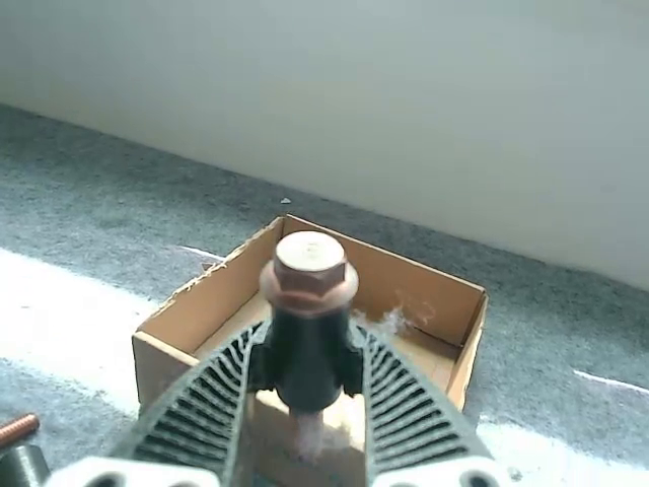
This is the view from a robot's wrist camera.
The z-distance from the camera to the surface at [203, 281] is 26.5 centimetres.
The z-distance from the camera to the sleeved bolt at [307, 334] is 10.4 centimetres.
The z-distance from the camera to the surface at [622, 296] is 42.7 centimetres.
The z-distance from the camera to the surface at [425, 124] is 42.9 centimetres.
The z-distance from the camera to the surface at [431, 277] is 31.2 centimetres.
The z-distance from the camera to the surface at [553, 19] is 36.0 centimetres.
